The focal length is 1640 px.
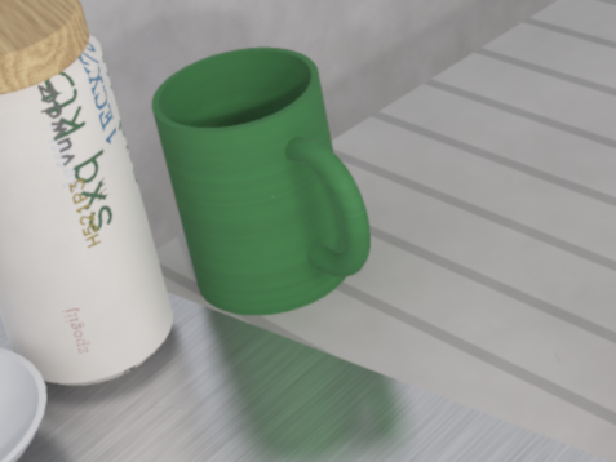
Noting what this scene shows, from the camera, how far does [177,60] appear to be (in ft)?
3.830

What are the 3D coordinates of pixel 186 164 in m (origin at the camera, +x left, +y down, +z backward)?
(0.049, -0.027, -0.654)

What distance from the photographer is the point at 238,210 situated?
65.7cm

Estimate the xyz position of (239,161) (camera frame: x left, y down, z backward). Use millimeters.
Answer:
(27, -27, -644)

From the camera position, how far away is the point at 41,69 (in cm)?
58.9

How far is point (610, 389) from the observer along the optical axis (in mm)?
608

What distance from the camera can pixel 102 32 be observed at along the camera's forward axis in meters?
1.116

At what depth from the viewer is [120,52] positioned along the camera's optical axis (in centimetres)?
113.1

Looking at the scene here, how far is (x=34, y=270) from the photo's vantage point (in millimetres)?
627

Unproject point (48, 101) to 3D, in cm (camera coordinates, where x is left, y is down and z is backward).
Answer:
(9.4, -4.7, -59.2)

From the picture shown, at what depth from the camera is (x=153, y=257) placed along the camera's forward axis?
0.660 metres

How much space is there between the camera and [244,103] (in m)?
0.705
